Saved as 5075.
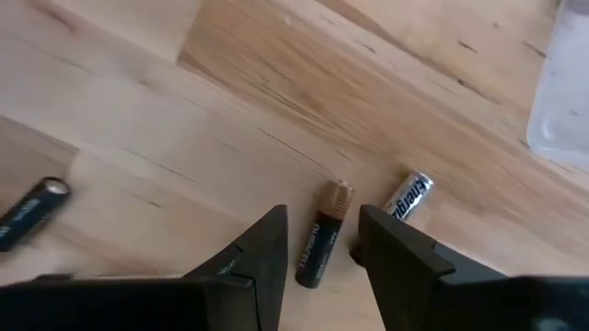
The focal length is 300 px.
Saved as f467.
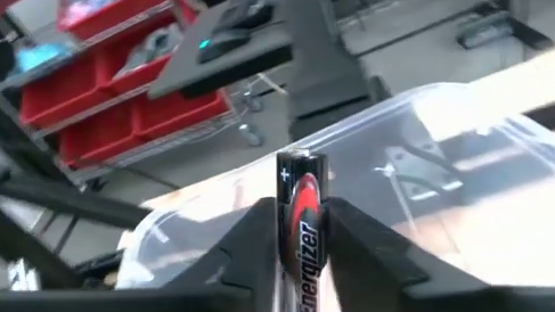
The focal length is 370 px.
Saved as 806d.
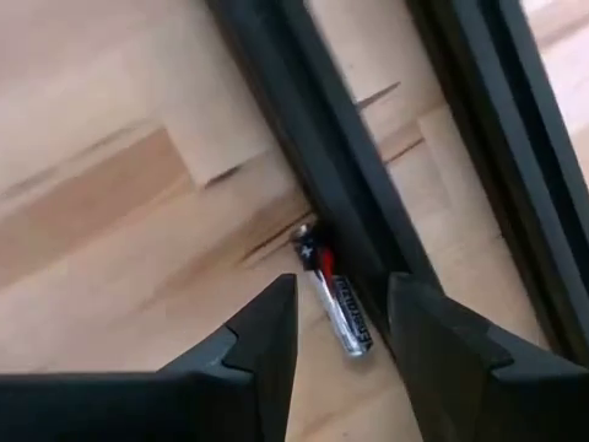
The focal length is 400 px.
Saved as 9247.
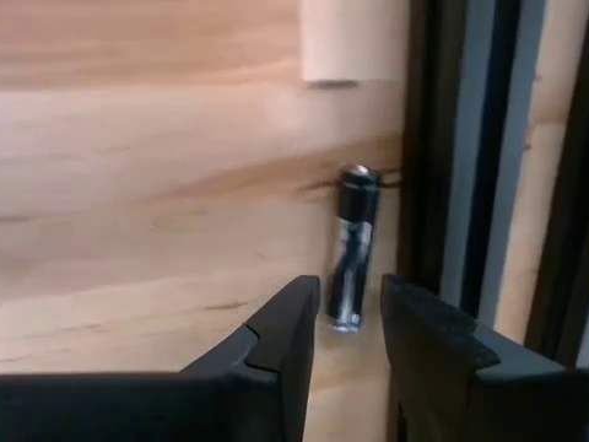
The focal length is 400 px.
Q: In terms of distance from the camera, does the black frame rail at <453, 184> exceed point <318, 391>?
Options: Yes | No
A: No
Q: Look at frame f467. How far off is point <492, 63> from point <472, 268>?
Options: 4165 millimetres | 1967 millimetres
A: 1967 millimetres
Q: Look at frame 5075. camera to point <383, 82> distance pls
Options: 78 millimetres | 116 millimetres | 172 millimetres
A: 116 millimetres
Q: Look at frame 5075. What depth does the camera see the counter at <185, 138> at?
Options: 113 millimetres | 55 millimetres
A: 113 millimetres
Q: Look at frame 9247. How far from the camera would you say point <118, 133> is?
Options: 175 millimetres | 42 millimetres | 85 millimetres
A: 85 millimetres
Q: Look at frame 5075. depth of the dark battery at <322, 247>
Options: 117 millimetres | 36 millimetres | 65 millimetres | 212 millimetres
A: 117 millimetres
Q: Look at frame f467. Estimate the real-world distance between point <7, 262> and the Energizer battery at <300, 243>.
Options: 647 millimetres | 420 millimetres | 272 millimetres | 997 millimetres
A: 420 millimetres
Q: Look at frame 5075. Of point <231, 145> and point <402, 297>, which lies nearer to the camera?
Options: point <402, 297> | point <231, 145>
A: point <402, 297>
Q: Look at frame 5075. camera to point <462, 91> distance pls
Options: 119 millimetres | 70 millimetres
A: 119 millimetres
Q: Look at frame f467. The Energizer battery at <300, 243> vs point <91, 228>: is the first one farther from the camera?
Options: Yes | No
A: No
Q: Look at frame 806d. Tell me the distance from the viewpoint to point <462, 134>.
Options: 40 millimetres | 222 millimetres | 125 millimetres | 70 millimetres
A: 125 millimetres
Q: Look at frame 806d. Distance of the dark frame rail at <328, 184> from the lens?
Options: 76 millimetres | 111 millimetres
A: 111 millimetres
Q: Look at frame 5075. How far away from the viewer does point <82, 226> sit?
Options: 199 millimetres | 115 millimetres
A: 115 millimetres
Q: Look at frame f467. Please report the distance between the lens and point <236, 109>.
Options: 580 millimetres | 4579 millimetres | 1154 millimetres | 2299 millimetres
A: 2299 millimetres
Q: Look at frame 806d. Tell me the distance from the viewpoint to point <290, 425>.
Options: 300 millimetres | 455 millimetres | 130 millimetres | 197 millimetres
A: 130 millimetres
